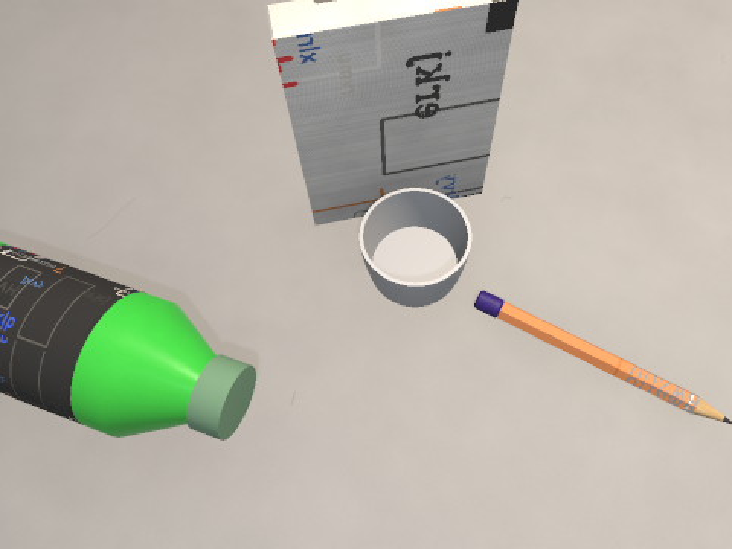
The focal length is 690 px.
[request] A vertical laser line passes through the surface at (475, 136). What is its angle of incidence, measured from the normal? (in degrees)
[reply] roughly 90°
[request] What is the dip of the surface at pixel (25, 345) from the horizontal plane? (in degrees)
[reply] roughly 25°
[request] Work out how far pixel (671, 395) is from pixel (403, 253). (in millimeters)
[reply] roughly 131 mm
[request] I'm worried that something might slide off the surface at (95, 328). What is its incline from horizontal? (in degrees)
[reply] roughly 5°
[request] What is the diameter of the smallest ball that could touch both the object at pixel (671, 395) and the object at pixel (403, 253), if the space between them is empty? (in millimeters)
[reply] roughly 11 mm
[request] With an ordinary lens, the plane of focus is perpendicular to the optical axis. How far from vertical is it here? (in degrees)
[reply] roughly 64°
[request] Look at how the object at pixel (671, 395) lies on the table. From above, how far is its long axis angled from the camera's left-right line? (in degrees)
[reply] roughly 30°
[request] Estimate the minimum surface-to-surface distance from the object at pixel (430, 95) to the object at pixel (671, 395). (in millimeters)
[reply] roughly 53 mm
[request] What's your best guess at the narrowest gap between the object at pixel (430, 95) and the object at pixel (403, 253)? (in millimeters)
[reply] roughly 7 mm
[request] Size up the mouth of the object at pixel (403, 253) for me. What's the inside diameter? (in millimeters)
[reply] roughly 45 mm
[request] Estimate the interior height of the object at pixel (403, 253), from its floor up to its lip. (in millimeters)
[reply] roughly 27 mm
